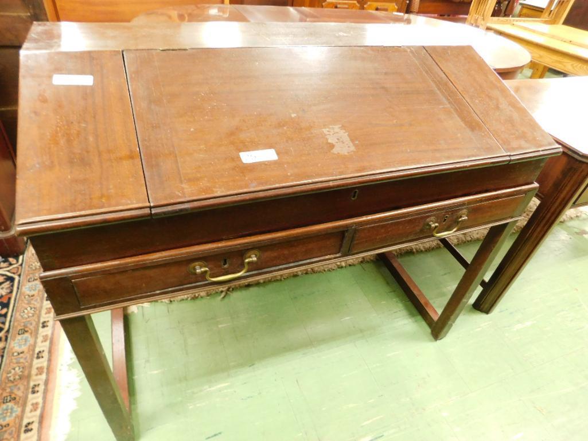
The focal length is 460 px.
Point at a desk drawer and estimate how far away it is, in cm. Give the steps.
Pixel: (198, 273)
Opposite edges: (76, 292), (342, 242)
Apparent span = √((342 − 76)² + (292 − 242)²) = 271 px
True span ≈ 47.0 cm
Distance from the camera = focal length × true span / apparent span = 460 × 47.0 / 271 = 79.8 cm
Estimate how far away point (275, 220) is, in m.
0.810
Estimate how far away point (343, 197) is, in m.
0.835
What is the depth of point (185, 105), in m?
0.799
